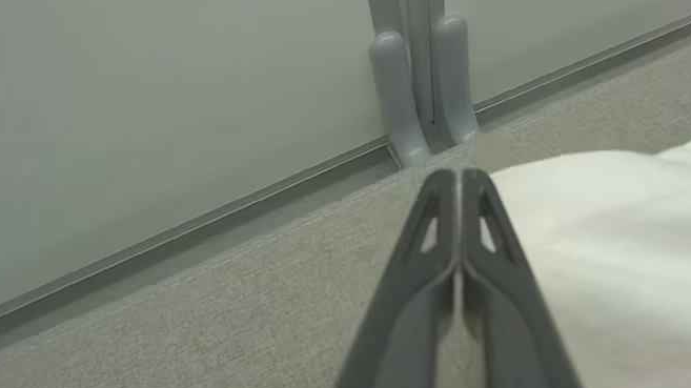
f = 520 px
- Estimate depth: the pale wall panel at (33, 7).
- around 40.0 centimetres
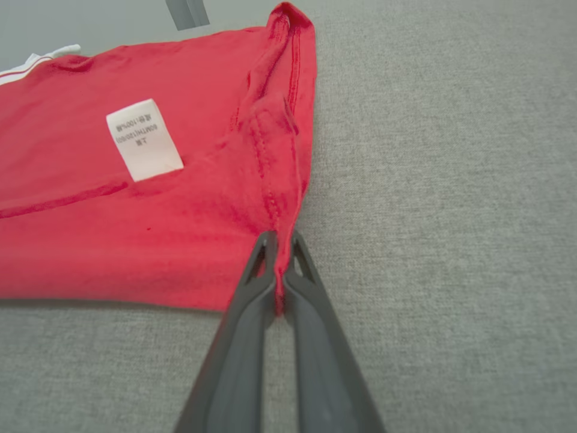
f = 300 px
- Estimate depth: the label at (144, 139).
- around 13.0 centimetres
